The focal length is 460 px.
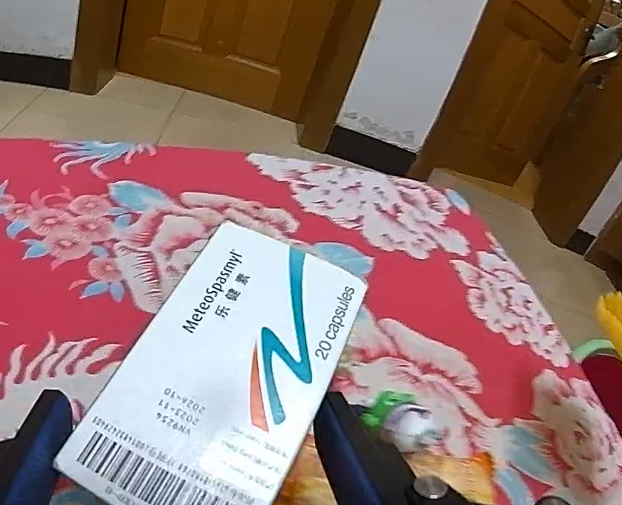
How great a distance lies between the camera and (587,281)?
1.947 m

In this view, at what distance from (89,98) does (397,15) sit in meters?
1.145

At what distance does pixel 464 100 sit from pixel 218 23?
3.244 ft

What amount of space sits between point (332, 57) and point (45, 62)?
105.1cm

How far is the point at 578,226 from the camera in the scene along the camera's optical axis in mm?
2033

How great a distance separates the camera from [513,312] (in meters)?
0.318

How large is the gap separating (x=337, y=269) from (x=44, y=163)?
213 millimetres

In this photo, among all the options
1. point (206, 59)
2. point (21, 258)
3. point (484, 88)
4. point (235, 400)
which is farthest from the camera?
point (484, 88)

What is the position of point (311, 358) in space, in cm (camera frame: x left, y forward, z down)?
(0.0, 11.6, 2.7)

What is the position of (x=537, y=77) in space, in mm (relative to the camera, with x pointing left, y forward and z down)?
(-1157, 1937, -842)

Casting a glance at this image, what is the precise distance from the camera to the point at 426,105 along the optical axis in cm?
163.1

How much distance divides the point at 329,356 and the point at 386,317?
14.1cm

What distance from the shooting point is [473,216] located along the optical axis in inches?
16.35

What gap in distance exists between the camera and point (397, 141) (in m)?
1.729

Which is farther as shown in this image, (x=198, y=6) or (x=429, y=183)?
(x=429, y=183)

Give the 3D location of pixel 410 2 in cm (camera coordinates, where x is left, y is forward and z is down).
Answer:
(-38.5, 137.6, -83.9)

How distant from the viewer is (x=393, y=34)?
4.763ft

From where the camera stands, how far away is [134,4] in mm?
1533

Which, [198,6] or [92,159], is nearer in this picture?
[92,159]

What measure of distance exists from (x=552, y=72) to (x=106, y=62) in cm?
206.3

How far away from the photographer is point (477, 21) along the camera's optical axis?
1419mm

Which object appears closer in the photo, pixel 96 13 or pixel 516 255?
pixel 96 13

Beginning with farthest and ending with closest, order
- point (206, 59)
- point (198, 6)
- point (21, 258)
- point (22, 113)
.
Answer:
point (206, 59), point (198, 6), point (22, 113), point (21, 258)
